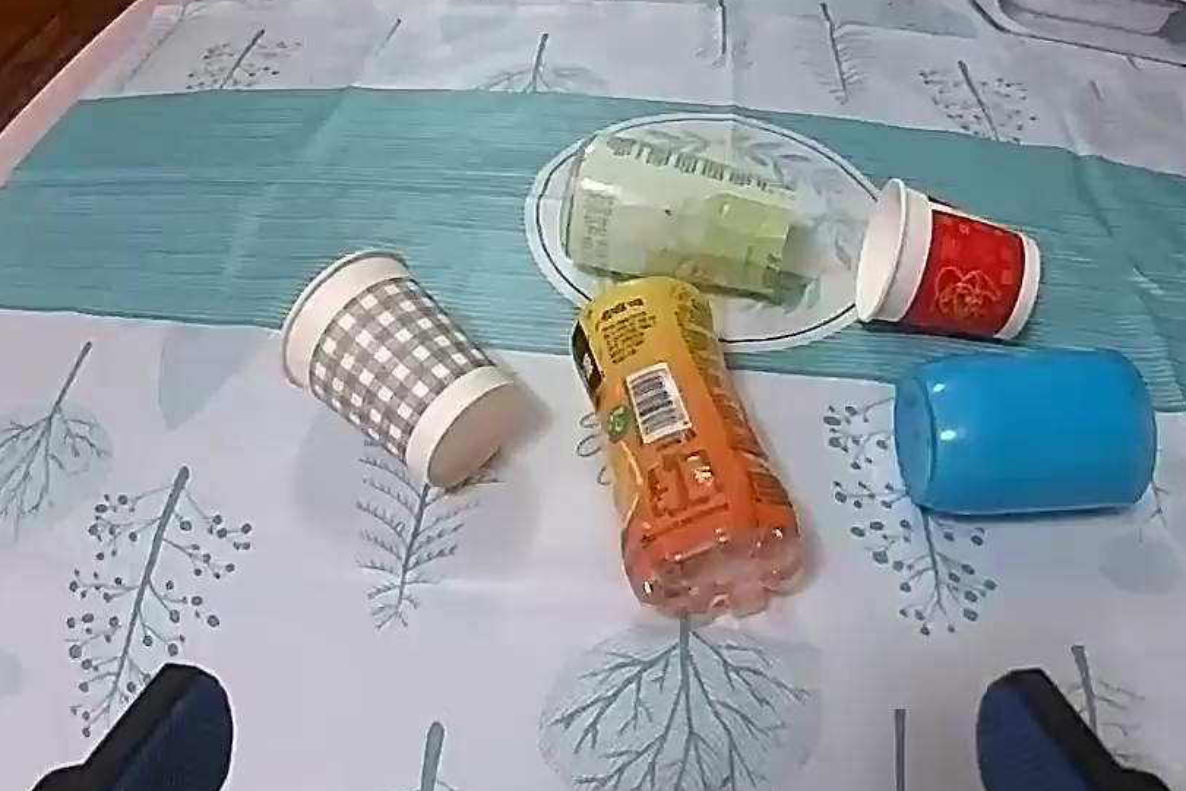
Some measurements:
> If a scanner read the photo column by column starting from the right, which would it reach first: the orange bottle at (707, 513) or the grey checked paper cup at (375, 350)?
The orange bottle.
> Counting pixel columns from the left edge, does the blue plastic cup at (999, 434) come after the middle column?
Yes.
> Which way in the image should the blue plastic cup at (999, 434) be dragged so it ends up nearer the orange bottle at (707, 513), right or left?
Left.
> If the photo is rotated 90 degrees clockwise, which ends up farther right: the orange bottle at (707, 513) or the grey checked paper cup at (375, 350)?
The grey checked paper cup.
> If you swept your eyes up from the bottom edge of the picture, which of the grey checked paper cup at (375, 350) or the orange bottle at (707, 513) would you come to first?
The orange bottle.
